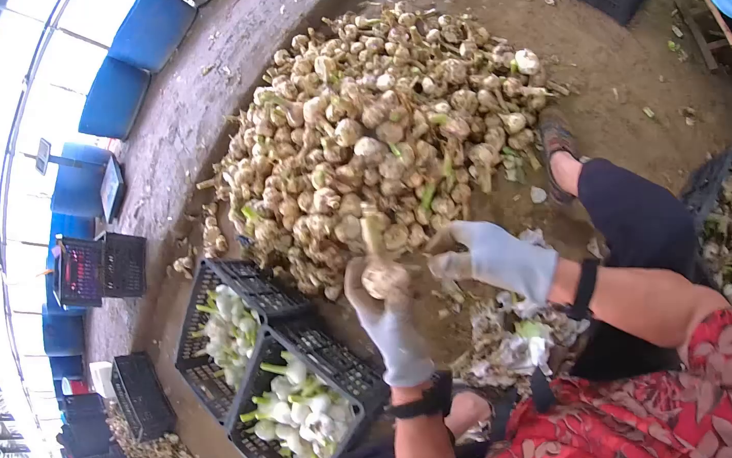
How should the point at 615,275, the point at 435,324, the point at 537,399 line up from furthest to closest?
the point at 435,324 → the point at 537,399 → the point at 615,275

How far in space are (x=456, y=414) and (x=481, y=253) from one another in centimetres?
43.8

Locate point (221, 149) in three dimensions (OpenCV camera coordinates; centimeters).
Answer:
(-51.4, -28.1, 101.2)

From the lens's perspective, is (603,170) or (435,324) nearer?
(603,170)

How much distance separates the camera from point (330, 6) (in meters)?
0.913

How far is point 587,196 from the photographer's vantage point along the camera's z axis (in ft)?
1.376

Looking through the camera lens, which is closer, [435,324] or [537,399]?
[537,399]

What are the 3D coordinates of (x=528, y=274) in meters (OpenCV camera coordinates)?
(0.154, 0.044, 0.270)

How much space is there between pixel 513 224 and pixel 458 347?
12.39 inches

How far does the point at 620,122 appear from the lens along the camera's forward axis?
54.4 centimetres

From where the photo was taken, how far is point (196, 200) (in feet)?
3.452

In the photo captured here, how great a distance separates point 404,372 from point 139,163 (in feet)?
5.608

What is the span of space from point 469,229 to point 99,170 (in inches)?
83.79

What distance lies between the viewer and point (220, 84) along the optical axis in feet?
3.498

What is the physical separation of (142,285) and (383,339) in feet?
4.144

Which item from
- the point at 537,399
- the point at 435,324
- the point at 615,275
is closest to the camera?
the point at 615,275

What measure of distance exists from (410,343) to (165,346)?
1.399m

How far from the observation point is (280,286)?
907mm

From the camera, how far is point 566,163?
1.748ft

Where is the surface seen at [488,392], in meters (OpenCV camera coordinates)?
(0.270, 0.365, 0.601)

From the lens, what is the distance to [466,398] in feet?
1.905

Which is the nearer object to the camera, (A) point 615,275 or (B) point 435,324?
(A) point 615,275

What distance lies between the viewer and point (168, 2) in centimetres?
111.3
